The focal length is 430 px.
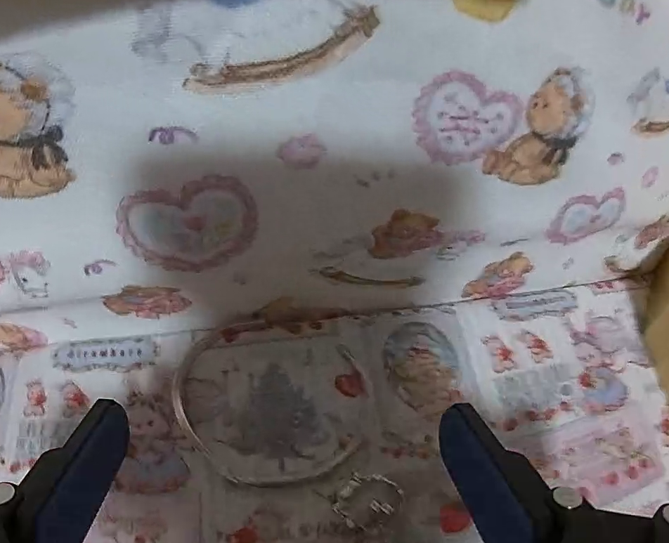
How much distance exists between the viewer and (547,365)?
153mm

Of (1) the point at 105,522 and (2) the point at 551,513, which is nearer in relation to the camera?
(2) the point at 551,513

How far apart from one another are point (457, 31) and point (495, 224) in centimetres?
6.6

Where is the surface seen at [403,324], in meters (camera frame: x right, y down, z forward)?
(0.026, 0.020, 0.159)

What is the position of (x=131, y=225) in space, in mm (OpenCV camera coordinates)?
(-52, -12, 102)

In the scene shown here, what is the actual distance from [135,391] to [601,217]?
18.3cm

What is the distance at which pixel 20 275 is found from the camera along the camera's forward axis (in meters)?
0.104

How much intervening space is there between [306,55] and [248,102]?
0.016 metres

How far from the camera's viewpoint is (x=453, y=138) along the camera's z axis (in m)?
0.102

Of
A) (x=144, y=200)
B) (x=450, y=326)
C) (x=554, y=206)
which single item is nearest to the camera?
(x=144, y=200)

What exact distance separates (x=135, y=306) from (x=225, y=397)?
0.146 feet

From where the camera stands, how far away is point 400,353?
15.4cm

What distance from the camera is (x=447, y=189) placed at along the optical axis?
114 mm

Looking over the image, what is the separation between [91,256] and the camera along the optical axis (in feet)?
0.350

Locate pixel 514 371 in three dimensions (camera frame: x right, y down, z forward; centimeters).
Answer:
(6.9, 3.7, 15.1)

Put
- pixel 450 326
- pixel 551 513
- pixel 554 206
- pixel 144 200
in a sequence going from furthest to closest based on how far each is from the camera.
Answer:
pixel 450 326 > pixel 554 206 > pixel 144 200 > pixel 551 513

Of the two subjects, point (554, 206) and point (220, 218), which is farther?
point (554, 206)

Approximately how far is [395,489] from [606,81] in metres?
0.137

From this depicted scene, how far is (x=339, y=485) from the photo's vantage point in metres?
0.124

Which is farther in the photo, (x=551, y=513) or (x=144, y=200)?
(x=144, y=200)

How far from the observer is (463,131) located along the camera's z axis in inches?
3.96

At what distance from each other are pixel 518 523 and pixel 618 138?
11.4 centimetres

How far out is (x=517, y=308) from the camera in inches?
6.60
